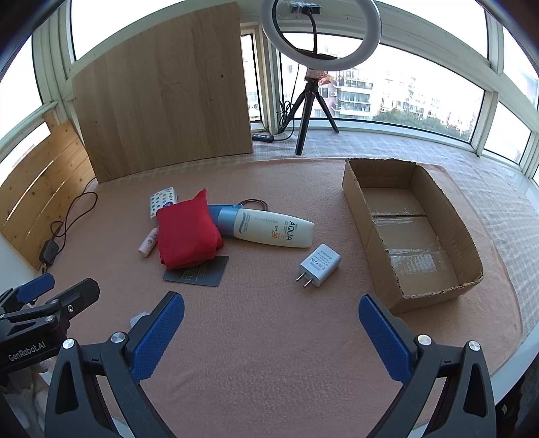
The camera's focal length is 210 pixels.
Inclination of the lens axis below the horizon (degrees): 47°
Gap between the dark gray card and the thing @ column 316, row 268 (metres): 0.10 metres
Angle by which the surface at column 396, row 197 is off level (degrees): 1°
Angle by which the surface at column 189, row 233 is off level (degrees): 17°
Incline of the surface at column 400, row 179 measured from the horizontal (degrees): 79°
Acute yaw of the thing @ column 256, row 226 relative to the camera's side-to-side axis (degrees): 14°
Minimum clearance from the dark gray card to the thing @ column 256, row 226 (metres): 0.03 metres
